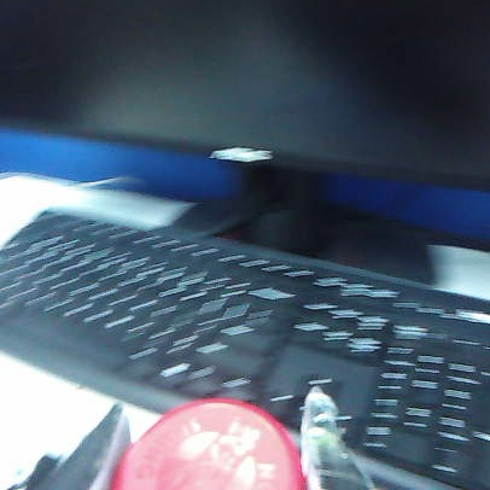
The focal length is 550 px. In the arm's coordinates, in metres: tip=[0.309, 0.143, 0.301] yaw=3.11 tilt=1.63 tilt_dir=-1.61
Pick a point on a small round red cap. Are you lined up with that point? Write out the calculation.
Small round red cap: pixel (209, 447)
Spot straight below the gripper: (216, 412)
Offset right in the image ≈ 0.000 m
Offset up in the image ≈ -0.009 m
Image right, in the arm's axes = (cos(yaw), sin(yaw)) = (cos(3.11), sin(3.11)) = (-1.000, 0.032)
Image up, in the arm's axes = (-sin(yaw), cos(yaw)) = (-0.032, -1.000)
Move = offset right * image right + offset up * image up = 0.000 * (-1.000, 0.032) + (-0.009) * (-0.032, -1.000) = (0.000, 0.009) m
New position = tip + move = (0.309, 0.143) + (0.000, 0.009) = (0.309, 0.152) m
Length of the move = sqrt(0.000^2 + 0.009^2) = 0.009 m
Lined up (within 0.02 m)? 0.009 < 0.02, so yes
